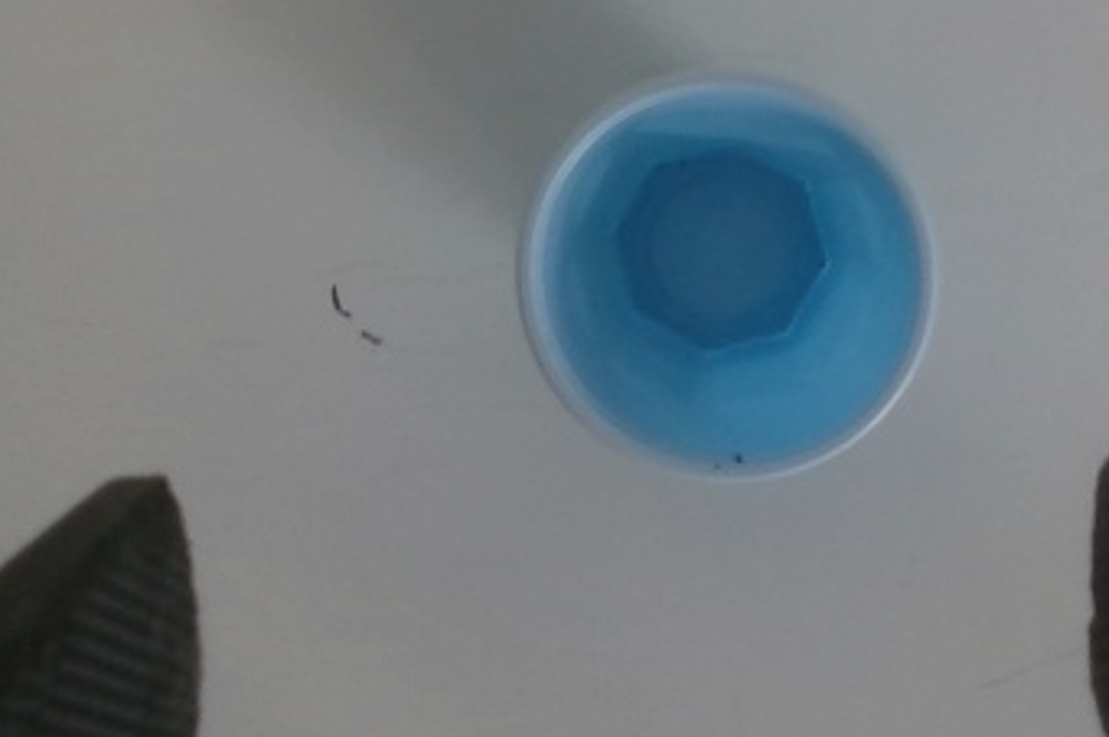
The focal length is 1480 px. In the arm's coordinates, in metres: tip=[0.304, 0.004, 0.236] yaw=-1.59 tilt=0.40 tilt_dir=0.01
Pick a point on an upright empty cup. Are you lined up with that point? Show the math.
Upright empty cup: pixel (725, 278)
Going straight down, the gripper lands at: (645, 363)
Gap right in the picture ~ 0.019 m
Gap up in the picture ~ 0.018 m
Picture right, in the arm's axes = (cos(yaw), sin(yaw)) = (cos(-1.59), sin(-1.59)) = (-0.019, -1.000)
Picture up, in the arm's axes = (-sin(yaw), cos(yaw)) = (1.000, -0.019)
Move = gap right * picture right + gap up * picture up = 0.019 * (-0.019, -1.000) + 0.018 * (1.000, -0.019) = (0.018, -0.019) m
New position = tip + move = (0.304, 0.004) + (0.018, -0.019) = (0.322, -0.015) m
Length of the move = sqrt(0.018**2 + (-0.019)**2) = 0.026 m
Lined up (within 0.02 m)? 0.026 >= 0.02, so no
